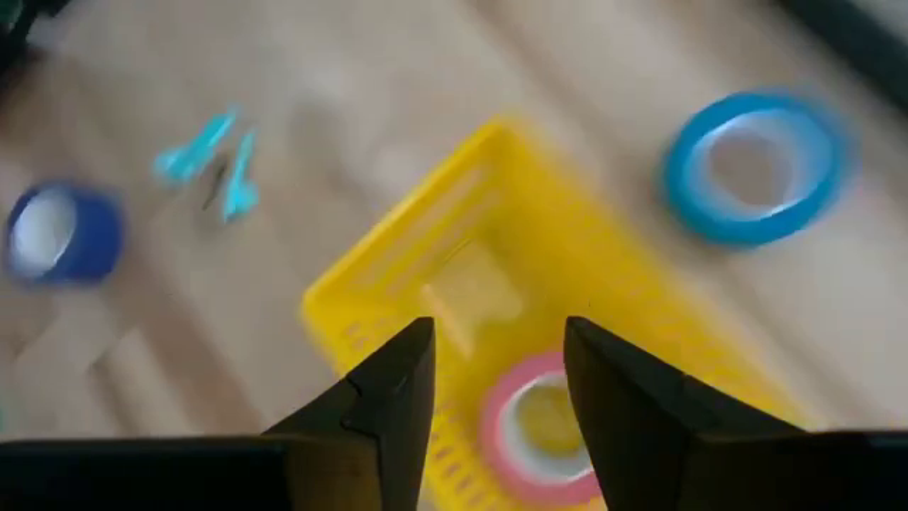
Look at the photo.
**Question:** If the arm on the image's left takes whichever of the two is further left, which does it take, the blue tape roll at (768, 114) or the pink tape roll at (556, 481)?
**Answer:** the pink tape roll

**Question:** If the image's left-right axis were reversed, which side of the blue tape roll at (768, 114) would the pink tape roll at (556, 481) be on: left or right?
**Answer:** right

